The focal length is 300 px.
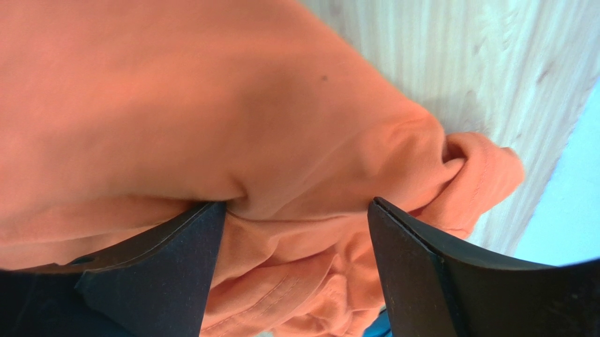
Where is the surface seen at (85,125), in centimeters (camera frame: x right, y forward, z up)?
(-7.6, 10.8, 1.5)

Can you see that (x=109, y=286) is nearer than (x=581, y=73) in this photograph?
Yes

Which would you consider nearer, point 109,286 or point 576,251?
point 109,286

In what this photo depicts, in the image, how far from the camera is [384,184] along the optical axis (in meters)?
0.16

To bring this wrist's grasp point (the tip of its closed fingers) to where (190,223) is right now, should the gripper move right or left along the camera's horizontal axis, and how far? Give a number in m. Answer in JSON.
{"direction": "left", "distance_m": 0.037}

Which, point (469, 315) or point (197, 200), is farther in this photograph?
point (197, 200)

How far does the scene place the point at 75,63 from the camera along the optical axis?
0.10 metres

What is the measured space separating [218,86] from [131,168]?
4.8 cm

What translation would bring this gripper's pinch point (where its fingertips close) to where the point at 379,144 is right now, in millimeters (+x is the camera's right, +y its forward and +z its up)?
(43, 4, 29)

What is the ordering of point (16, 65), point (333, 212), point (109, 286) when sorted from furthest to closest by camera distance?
1. point (333, 212)
2. point (16, 65)
3. point (109, 286)

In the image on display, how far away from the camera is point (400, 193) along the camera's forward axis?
0.534 feet

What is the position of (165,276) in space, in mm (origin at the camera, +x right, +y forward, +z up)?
(-37, 86, -31)

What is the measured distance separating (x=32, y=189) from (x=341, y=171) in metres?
0.13

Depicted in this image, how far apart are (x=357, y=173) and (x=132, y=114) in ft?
0.34

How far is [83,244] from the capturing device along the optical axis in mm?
132

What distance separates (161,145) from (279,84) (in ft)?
0.18

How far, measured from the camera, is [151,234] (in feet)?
0.31

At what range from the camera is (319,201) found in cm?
15.7

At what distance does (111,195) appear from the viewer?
0.402 feet

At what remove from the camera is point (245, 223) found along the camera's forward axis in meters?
0.15

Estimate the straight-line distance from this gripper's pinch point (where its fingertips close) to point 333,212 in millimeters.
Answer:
24

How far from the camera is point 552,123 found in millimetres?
285

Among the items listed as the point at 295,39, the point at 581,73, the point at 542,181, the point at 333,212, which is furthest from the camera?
the point at 542,181

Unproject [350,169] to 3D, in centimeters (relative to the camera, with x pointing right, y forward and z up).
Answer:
(2.8, 15.4, -0.1)

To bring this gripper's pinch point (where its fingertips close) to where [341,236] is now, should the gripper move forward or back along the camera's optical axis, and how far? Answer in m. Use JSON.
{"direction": "forward", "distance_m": 0.030}
